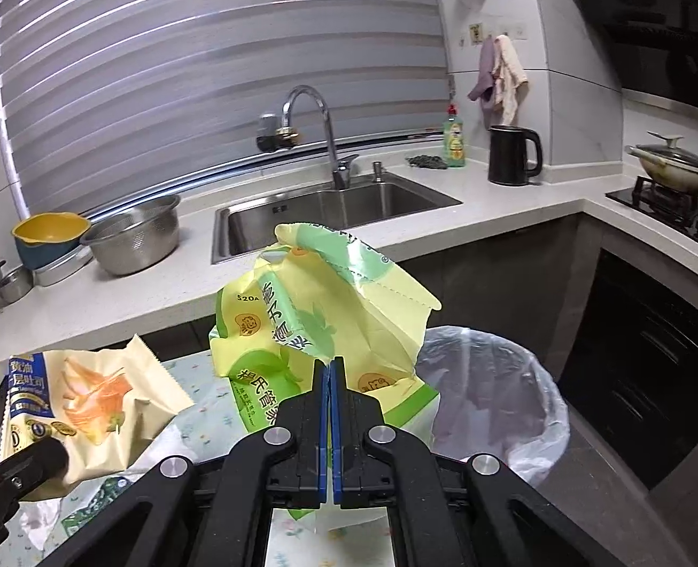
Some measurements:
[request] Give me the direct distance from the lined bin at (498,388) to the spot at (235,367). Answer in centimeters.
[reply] The distance is about 40.0 centimeters.
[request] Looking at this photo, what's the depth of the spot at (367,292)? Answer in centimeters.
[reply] 13.3 centimeters or so.
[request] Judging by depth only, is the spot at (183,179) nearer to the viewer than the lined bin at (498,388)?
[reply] Nope.
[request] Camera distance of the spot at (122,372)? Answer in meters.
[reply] The camera is 0.159 meters from the spot at (122,372).
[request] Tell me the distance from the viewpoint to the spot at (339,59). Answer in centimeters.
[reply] Roughly 93.5 centimeters.
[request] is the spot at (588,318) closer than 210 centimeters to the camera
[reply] Yep.
